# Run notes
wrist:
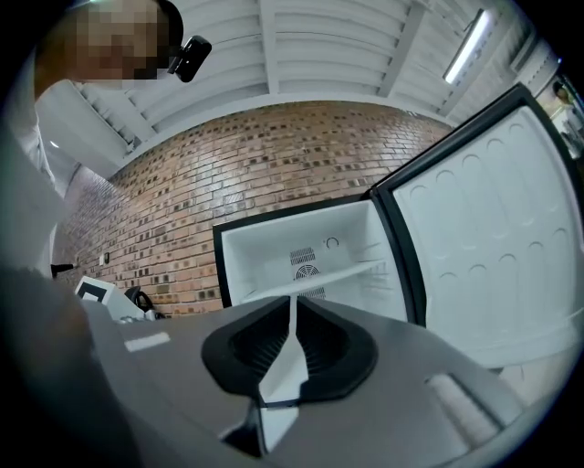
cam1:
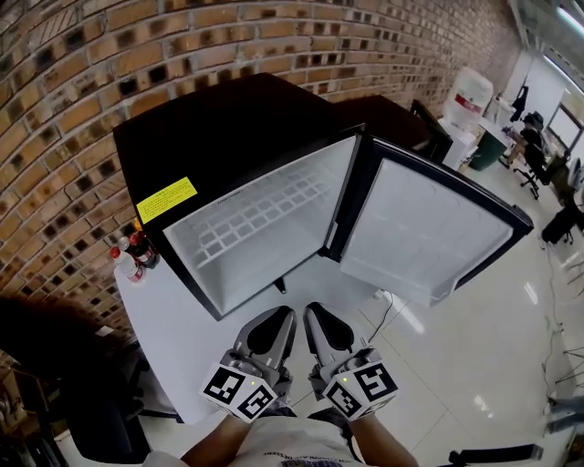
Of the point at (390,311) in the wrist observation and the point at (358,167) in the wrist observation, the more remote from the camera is the point at (358,167) in the wrist observation.
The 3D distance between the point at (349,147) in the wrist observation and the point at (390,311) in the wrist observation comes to 38.2 inches.
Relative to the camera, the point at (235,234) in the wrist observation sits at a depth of 11.6 inches.
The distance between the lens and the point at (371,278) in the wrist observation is 14.4 inches.
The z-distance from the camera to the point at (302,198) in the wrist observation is 28.6 inches.
